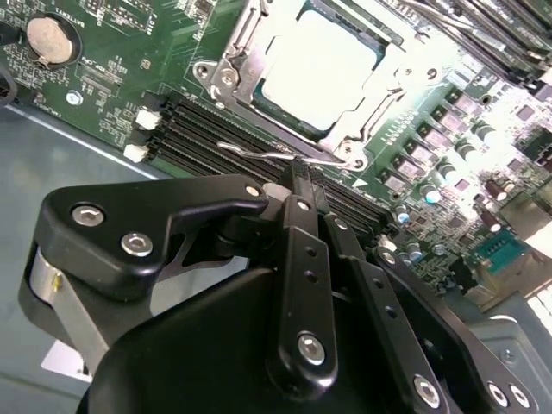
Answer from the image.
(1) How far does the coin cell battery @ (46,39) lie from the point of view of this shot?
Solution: About 0.154 metres
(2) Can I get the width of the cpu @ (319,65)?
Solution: About 0.044 metres
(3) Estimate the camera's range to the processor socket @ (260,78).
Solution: About 0.159 metres
